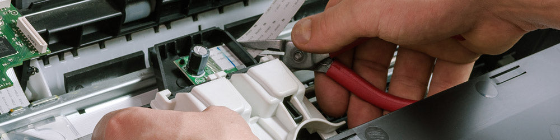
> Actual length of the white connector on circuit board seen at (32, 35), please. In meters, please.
0.026
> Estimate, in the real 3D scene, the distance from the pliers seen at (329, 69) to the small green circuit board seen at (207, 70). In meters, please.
0.077
